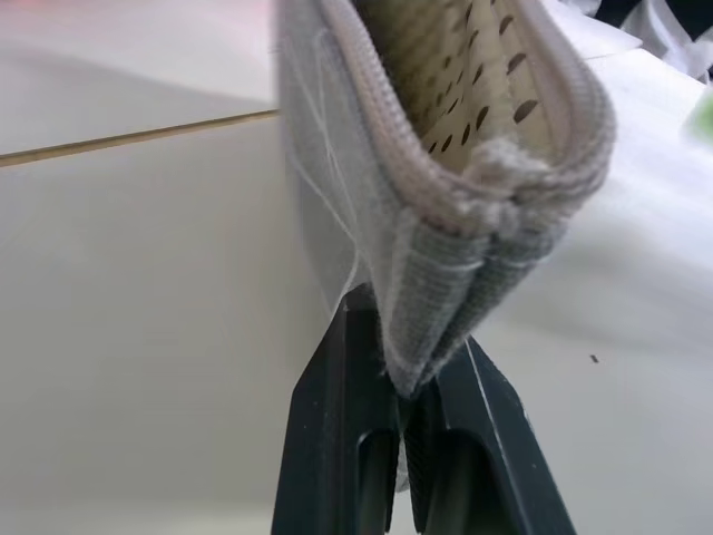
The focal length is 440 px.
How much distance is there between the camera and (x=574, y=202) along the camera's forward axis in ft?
0.186

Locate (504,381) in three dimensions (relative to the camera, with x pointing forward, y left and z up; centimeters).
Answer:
(6.5, -2.2, -1.7)

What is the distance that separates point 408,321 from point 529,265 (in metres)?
0.017

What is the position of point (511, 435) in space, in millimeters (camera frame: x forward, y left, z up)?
(59, -21, -22)

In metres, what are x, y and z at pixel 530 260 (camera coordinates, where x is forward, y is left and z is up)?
(0.056, -0.022, 0.001)

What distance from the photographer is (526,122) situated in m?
0.067

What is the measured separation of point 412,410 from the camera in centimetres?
6.6

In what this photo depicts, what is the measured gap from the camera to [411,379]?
0.063 meters

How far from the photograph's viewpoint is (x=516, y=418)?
0.200 feet

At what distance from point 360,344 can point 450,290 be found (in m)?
0.018

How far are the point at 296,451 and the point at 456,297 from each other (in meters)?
0.029

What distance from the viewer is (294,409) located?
0.061 meters

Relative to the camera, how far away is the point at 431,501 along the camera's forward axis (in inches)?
2.49

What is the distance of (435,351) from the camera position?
0.200ft

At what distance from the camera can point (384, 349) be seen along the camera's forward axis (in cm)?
6.5
